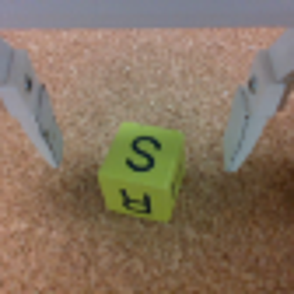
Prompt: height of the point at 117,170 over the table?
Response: It's 0.03m up.

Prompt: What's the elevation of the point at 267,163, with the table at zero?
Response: It's 0.00m up.

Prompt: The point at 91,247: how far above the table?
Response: Its height is 0.00m.

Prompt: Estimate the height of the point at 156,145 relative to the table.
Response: It's 0.03m up.

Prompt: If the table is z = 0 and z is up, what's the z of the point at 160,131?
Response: Its height is 0.03m.

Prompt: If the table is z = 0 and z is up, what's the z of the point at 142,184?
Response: Its height is 0.03m.

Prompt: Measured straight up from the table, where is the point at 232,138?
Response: It's 0.04m up.

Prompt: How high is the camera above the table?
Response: The camera is at 0.17m.

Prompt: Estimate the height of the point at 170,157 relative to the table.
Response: It's 0.03m up.

